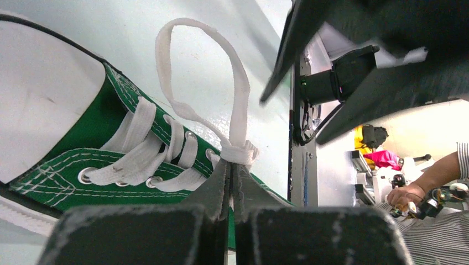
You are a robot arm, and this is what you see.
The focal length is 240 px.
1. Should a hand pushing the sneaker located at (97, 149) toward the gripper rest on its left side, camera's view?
yes
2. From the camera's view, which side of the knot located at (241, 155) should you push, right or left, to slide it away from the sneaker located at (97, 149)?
left
